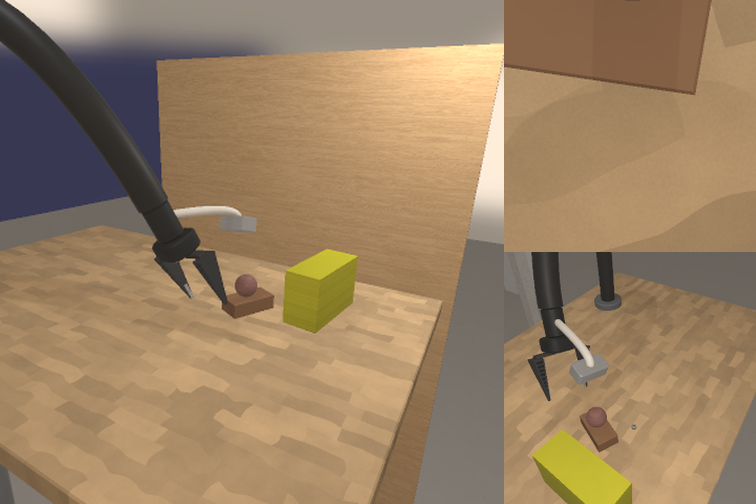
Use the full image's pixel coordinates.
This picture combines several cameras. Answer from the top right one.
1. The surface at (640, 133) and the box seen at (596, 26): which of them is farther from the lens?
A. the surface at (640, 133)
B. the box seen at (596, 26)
A.
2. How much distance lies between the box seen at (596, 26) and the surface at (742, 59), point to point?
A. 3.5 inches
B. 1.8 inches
B.
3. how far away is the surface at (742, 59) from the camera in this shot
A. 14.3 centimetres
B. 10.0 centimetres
A.
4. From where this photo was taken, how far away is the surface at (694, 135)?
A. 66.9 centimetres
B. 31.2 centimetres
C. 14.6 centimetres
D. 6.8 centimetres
C.
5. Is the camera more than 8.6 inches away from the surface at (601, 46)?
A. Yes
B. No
B.
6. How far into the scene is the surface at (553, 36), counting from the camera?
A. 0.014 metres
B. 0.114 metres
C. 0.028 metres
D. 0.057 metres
B.
